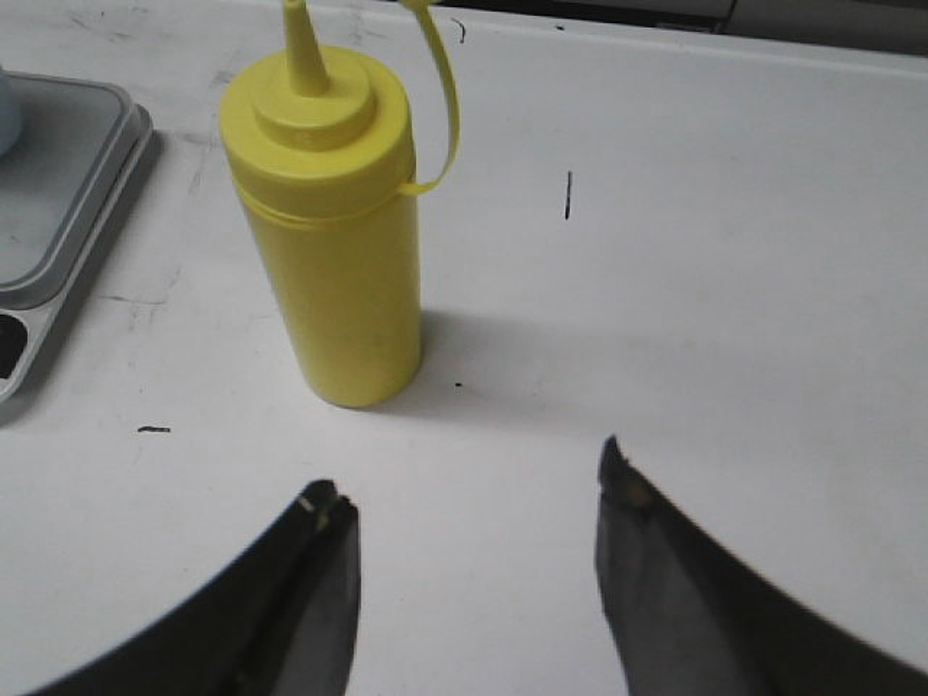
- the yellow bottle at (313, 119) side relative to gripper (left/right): Left.
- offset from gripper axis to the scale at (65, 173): Left: 0.21 metres and up: 0.02 metres.
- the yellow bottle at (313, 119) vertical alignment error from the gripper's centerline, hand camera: Up: 0.05 metres.
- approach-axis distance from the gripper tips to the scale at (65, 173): 0.28 metres.
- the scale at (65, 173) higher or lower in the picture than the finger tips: Higher.
